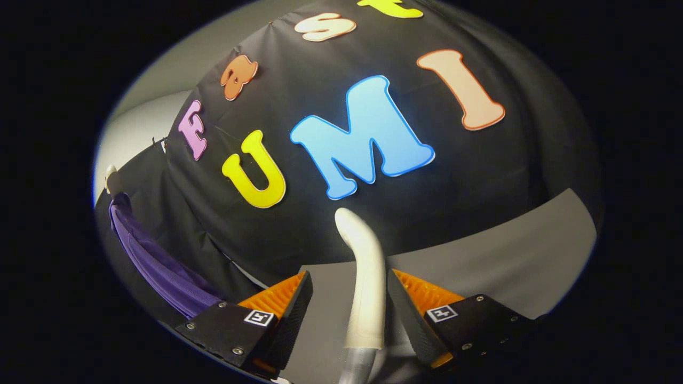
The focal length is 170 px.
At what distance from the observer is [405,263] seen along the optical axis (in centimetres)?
22.0

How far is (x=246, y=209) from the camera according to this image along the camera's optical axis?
673mm

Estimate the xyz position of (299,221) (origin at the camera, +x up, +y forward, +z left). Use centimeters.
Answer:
(-9.6, 63.7, 18.1)

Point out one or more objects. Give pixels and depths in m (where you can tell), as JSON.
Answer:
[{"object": "purple garment", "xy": [160, 266]}, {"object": "bare grey worktop", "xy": [479, 256], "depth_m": 0.158}, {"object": "black cloth wall", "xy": [479, 176], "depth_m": 0.380}]

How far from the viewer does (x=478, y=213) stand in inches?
16.89

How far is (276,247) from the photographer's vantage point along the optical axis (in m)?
0.740

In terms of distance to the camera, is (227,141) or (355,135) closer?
(355,135)

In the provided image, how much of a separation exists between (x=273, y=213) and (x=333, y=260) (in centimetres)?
33.4

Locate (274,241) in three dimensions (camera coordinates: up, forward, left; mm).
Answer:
(-221, 724, 334)

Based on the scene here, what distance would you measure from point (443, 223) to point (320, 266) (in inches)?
15.58

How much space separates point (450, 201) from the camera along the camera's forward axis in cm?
44.3

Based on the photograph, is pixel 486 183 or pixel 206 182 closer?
pixel 486 183

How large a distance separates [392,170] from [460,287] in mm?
371

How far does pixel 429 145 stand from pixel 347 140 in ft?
0.707

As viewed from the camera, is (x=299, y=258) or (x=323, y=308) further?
(x=299, y=258)

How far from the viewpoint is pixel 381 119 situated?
391 millimetres

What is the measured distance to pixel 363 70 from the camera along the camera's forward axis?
0.329 metres

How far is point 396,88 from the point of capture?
1.102 ft
